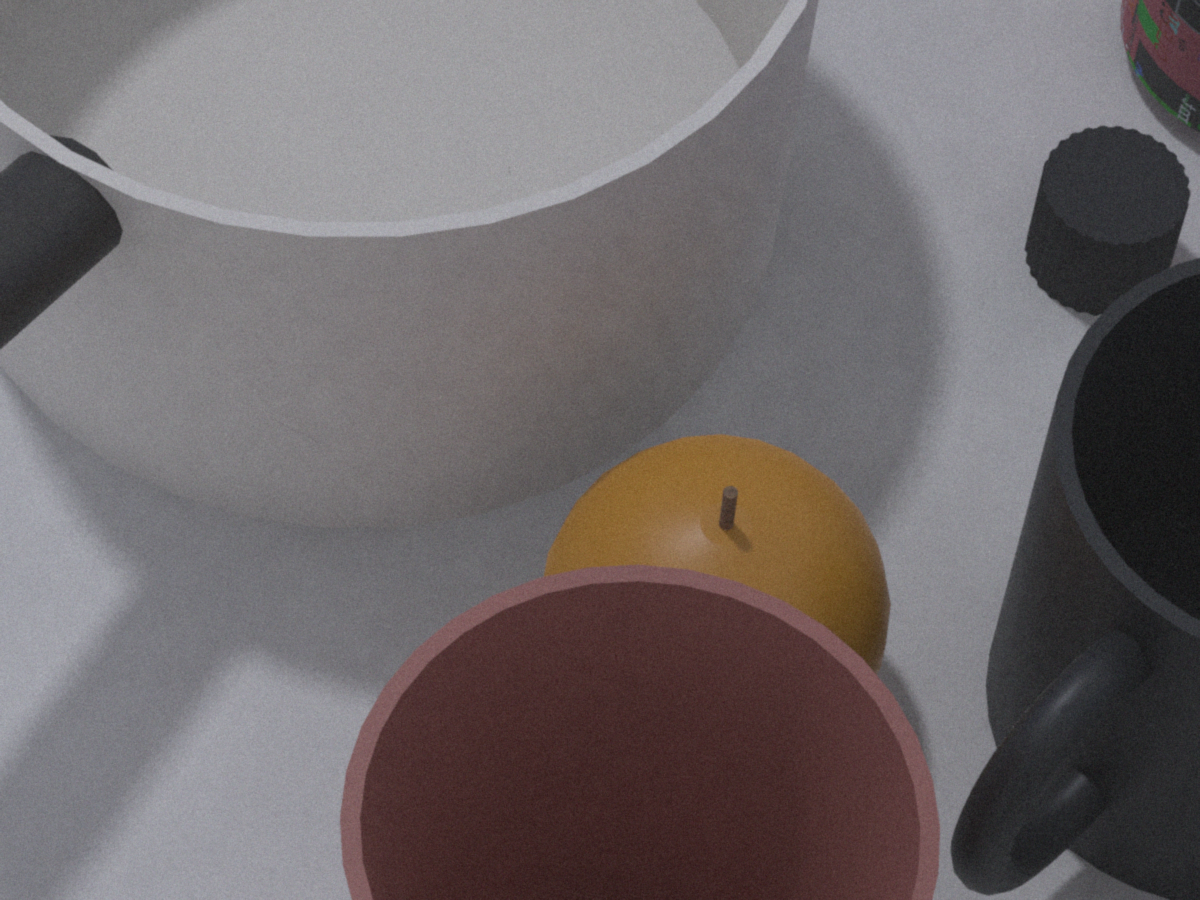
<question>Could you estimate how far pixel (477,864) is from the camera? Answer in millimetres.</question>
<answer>616 mm</answer>
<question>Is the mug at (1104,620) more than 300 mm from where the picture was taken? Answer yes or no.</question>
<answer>yes</answer>
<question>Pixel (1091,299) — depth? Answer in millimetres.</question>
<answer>719 mm</answer>
